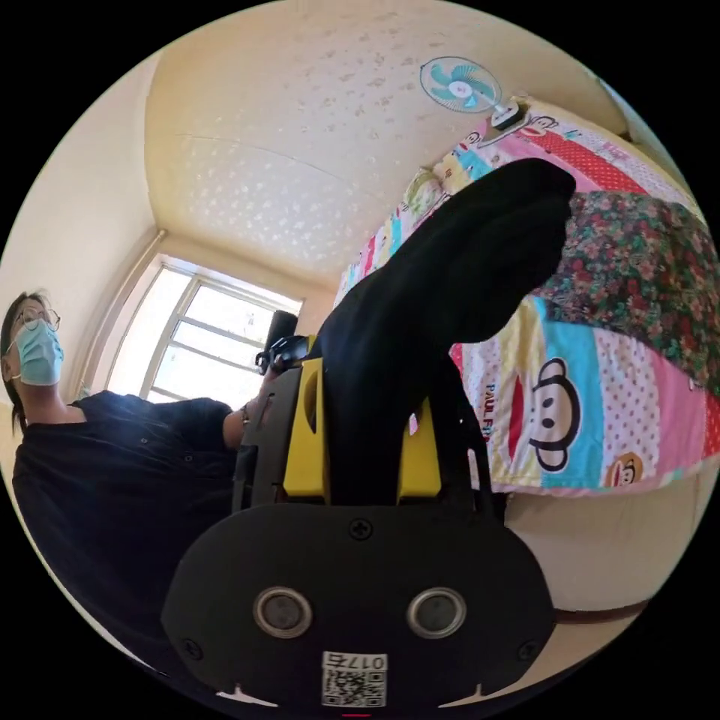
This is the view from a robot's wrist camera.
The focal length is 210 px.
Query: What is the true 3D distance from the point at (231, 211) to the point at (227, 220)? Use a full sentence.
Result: The distance separating the point at (231, 211) and the point at (227, 220) is roughly 0.13 metres.
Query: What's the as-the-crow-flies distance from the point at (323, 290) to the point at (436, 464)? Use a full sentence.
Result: The segment joining the point at (323, 290) and the point at (436, 464) has a length of 2.07 metres.
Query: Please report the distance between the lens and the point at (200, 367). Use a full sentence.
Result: The estimated depth of the point at (200, 367) from the camera is 1.62 metres.
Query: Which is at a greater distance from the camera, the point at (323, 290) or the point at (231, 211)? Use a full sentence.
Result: For the point at (323, 290) versus the point at (231, 211), the deeper object is the point at (323, 290).
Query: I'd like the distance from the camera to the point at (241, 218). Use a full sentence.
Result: The distance between the lens and the point at (241, 218) is 1.25 metres.
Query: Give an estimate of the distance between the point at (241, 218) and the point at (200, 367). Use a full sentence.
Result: Measured point to point, the point at (241, 218) and the point at (200, 367) are 1.35 metres apart.
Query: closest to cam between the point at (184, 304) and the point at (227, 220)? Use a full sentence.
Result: Between the point at (184, 304) and the point at (227, 220), the one closer to the camera is the point at (227, 220).
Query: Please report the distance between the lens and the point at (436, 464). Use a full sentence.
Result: Seen from the camera, the point at (436, 464) lies at a depth of 0.06 metres.
